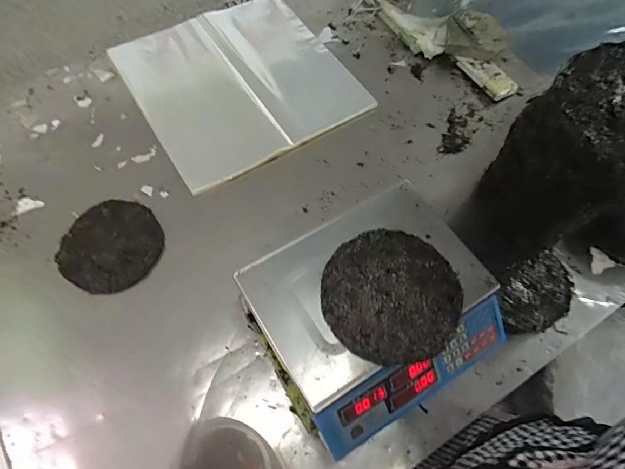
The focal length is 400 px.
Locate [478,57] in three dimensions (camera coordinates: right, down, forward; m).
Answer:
(0.475, -0.506, 1.167)

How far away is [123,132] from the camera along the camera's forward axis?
95.8 cm

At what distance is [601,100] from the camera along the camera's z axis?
0.558 meters

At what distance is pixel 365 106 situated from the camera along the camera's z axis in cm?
107.2

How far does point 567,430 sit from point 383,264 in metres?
0.324

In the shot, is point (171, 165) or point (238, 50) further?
point (238, 50)

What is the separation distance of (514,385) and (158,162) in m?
0.868

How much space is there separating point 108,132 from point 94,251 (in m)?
0.333

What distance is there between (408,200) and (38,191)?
78.0cm

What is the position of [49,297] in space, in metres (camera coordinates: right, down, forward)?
(-0.498, 0.119, 0.757)

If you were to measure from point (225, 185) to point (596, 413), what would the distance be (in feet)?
3.501

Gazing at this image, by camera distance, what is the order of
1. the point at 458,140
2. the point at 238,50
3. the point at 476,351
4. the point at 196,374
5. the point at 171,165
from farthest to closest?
the point at 238,50
the point at 458,140
the point at 171,165
the point at 196,374
the point at 476,351

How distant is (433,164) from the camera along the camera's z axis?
0.984 metres

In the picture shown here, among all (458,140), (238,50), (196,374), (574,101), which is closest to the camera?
(574,101)

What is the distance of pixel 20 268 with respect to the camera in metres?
0.782

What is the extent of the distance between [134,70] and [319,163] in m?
0.566

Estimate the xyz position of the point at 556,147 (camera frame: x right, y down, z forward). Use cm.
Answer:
(35.6, -12.7, 59.4)

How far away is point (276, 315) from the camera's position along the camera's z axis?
1.883 feet

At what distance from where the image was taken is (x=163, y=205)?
866 millimetres

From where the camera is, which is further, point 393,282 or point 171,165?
point 171,165

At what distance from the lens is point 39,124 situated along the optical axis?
96.1 cm

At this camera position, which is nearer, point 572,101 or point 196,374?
point 572,101

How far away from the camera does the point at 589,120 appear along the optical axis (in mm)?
549
